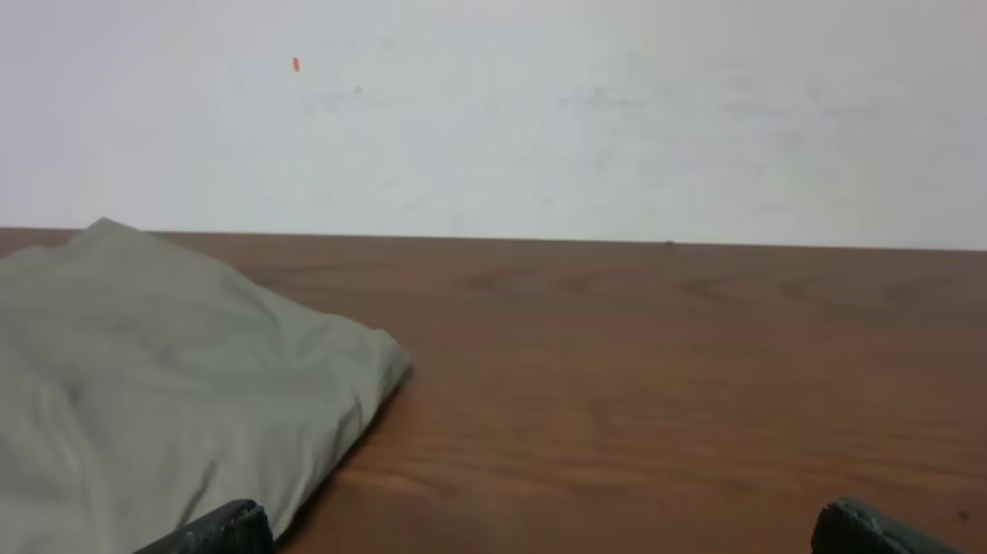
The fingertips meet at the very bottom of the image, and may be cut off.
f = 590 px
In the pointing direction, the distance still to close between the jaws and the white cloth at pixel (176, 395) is sixteen centimetres.
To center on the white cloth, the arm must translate left.
